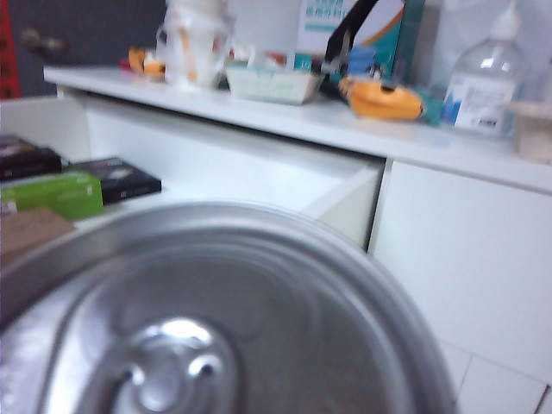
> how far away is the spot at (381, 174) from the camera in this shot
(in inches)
17.2 inches
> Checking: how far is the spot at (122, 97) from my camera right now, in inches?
25.3 inches
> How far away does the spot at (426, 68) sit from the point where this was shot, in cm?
102.2 centimetres
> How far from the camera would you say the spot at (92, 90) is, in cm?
62.0 centimetres
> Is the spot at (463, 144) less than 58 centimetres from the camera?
yes
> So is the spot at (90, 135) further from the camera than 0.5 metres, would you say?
yes
